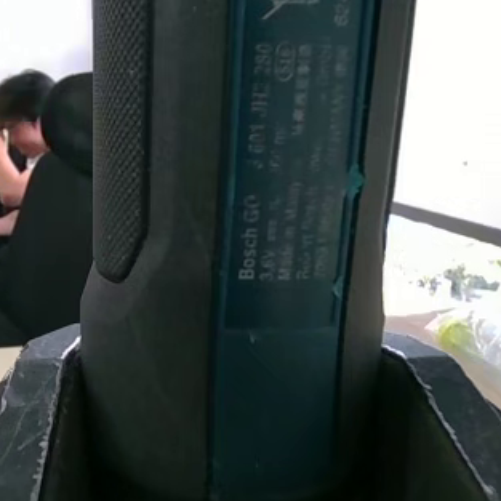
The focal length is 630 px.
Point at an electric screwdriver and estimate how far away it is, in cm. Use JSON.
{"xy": [256, 10], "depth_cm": 5.7}
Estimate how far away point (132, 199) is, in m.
0.064
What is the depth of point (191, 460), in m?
0.068
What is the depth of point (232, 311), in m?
0.063
